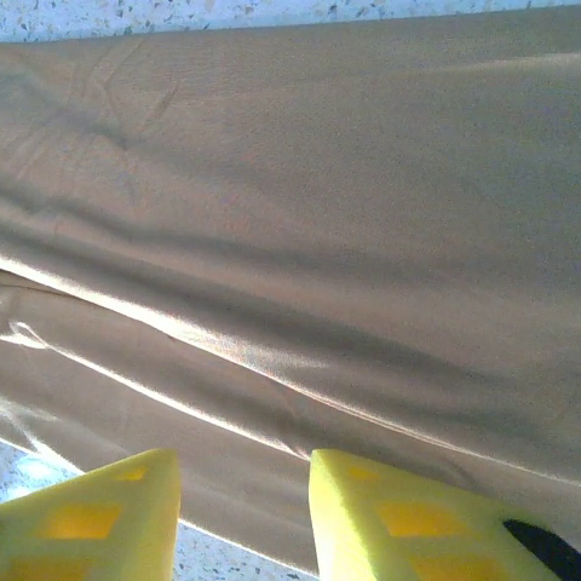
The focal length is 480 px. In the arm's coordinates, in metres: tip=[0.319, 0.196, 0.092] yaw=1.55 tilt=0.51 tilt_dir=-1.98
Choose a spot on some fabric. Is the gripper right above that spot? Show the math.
Fabric: at (243, 251)
Going straight down, the gripper lands at: (351, 338)
Gap right in the image ≈ -0.041 m
Gap up in the image ≈ 0.027 m
Image right, in the arm's axes = (cos(yaw), sin(yaw)) = (cos(1.55), sin(1.55)) = (0.021, 1.000)
Image up, in the arm's axes = (-sin(yaw), cos(yaw)) = (-1.000, 0.021)
Move = gap right × image right + gap up × image up = -0.041 × (0.021, 1.000) + 0.027 × (-1.000, 0.021) = (-0.028, -0.040) m
Goal = tip + move = (0.319, 0.196) + (-0.028, -0.040) = (0.291, 0.156) m
Length of the move = √((-0.028)² + (-0.040)²) = 0.049 m
Lined up (within 0.02 m)? 0.049 ≥ 0.02, so no
